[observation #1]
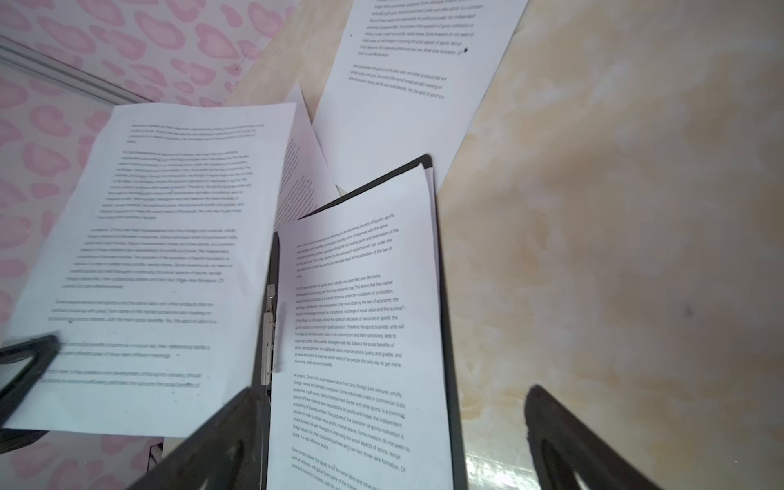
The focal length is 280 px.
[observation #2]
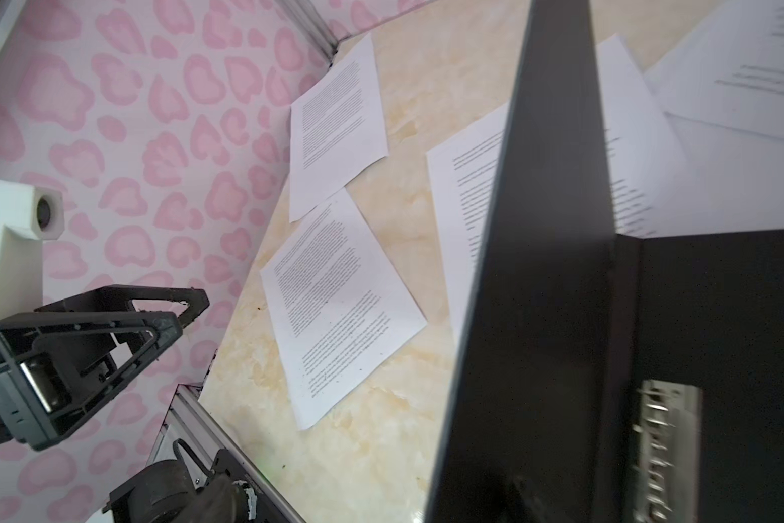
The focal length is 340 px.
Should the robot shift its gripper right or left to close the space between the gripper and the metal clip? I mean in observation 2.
right
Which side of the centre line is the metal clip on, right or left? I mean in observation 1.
left
